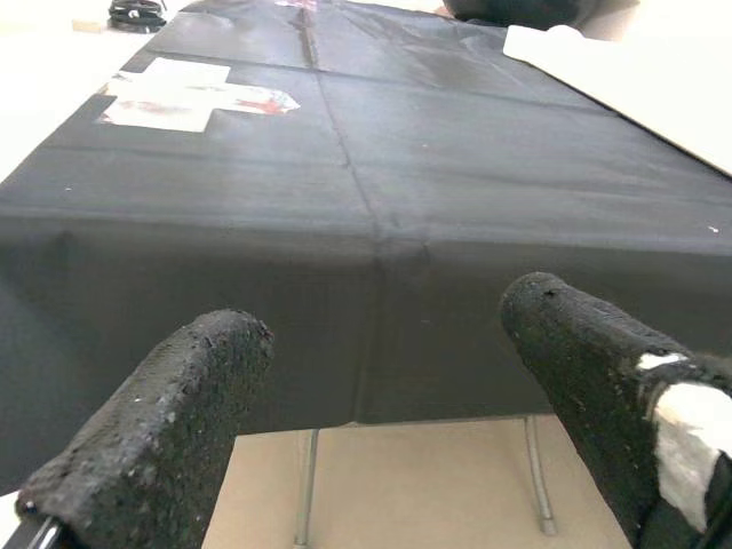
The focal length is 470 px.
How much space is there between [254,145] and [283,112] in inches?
2.56

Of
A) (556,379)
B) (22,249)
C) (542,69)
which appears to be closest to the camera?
(556,379)

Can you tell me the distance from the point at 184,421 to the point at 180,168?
0.192 meters

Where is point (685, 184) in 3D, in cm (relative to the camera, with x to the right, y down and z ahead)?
(22.7, -6.6, 33.4)

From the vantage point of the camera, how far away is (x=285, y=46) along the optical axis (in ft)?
1.613

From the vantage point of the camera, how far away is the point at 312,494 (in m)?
0.786

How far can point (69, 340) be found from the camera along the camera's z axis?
0.599ft

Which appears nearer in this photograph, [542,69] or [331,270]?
[331,270]

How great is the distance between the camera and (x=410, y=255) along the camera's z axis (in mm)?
213

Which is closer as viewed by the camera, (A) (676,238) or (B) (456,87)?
(A) (676,238)

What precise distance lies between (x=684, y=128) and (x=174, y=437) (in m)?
0.465

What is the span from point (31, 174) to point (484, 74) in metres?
0.482

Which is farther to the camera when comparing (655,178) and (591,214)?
(655,178)

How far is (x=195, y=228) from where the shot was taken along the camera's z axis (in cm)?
19.0

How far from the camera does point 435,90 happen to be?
0.445m

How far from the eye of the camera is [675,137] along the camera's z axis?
399 millimetres

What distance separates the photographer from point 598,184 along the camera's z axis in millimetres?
309

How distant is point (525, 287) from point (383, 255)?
0.379ft

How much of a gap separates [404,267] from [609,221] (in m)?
0.133

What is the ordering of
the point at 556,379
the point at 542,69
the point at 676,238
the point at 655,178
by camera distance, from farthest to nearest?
the point at 542,69 → the point at 655,178 → the point at 676,238 → the point at 556,379

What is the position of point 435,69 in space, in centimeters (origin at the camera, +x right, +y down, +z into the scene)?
(7.2, -23.6, 52.8)

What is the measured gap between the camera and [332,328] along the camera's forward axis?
21.2cm

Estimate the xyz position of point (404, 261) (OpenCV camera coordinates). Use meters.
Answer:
(0.014, -0.006, 0.212)
